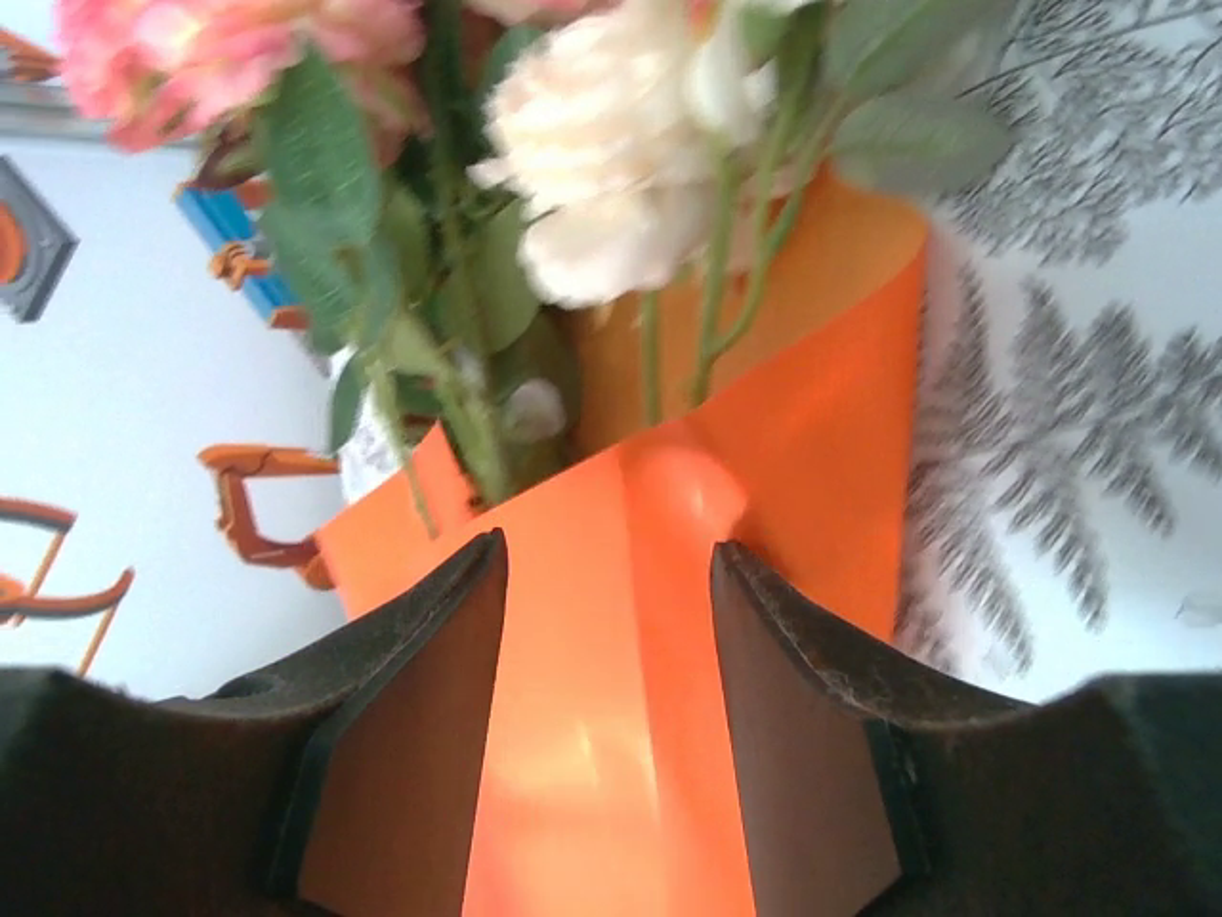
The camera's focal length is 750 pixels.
What's the physical length of the leaf at (923, 144), in centimeters? Reply in plain English. -> Measured end to end, the leaf at (923, 144) is approximately 3.1 centimeters.
How far off is the leaf at (923, 144) from whoever took this picture, in centimeters? Reply in plain English. -> Measured from the camera, the leaf at (923, 144) is 14.4 centimeters away.
